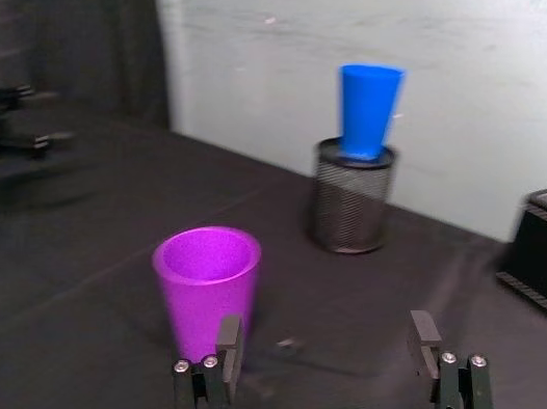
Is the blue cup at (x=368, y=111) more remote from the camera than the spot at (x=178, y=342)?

yes

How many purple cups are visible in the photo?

There is one purple cup.

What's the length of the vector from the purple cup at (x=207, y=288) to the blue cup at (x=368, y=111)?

about 0.232 meters

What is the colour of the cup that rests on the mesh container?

Bright blue.

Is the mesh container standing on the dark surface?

Yes, it is.

